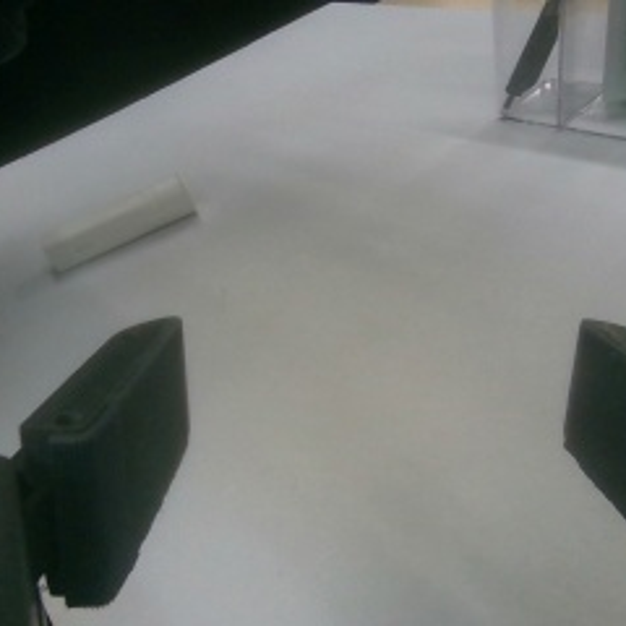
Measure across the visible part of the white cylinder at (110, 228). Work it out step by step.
Actual size: about 8.9 cm
Endpoints: (46, 257), (189, 193)
Size in the image = sqrt((189 - 46)^2 + (257 - 193)^2) = 157 px
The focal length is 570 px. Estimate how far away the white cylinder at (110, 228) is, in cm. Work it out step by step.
Depth = focal length * actual size / size in the image = 570 * 8.9 / 157 = 32.3 cm
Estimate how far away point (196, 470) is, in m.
0.205
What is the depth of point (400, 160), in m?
0.336
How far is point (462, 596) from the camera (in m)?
0.154
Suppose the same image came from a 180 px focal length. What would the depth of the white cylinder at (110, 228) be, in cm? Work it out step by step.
Depth = focal length * actual size / size in the image = 180 * 8.9 / 157 = 10.2 cm
